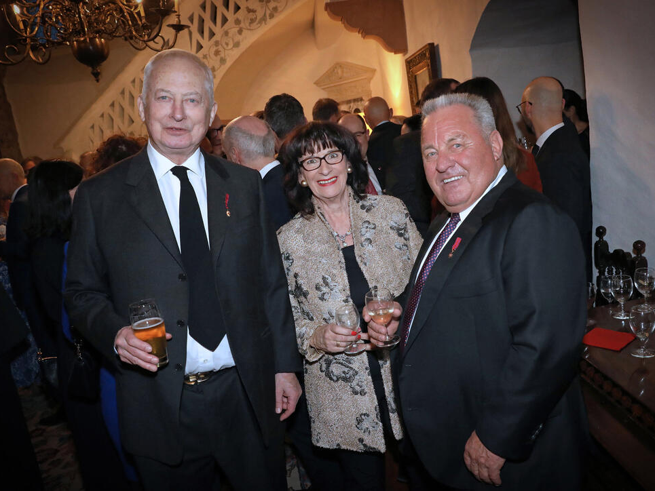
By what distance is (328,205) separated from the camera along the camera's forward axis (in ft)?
7.15

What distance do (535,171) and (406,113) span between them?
5605 millimetres

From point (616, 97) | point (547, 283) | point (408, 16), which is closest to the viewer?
point (547, 283)

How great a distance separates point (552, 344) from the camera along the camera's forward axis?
4.17 feet

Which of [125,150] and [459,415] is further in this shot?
[125,150]

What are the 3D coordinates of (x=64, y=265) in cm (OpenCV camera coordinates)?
(-135, 10, 239)

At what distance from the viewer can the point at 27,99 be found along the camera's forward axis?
369 inches

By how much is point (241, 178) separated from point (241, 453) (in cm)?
103

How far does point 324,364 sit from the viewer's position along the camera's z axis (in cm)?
204

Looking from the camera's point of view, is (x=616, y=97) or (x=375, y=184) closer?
(x=616, y=97)

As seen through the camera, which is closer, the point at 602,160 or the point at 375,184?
the point at 602,160

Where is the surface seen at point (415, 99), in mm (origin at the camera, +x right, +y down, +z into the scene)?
(1346, -2230, 7136)

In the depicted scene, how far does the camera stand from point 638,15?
2444 mm

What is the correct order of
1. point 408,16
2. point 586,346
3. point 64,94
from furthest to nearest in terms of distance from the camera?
1. point 64,94
2. point 408,16
3. point 586,346

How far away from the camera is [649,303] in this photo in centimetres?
231

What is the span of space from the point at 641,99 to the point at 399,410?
2152 millimetres

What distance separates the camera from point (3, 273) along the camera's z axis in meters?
4.44

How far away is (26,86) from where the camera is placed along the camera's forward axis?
9.33 m

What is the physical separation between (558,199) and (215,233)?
8.13 feet

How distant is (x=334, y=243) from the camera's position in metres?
2.07

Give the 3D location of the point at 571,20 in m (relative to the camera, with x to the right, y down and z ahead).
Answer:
(2.55, -2.35, 4.89)

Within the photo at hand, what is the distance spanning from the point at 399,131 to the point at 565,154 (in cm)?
191

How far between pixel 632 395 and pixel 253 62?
9093mm
